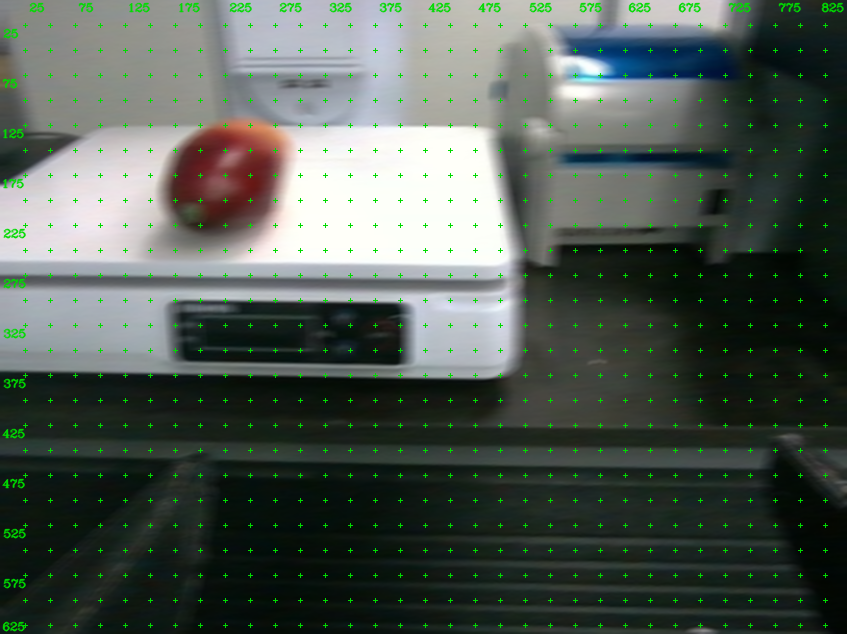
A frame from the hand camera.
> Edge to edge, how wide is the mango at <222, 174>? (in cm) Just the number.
6.6
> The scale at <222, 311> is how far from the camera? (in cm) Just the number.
37.8
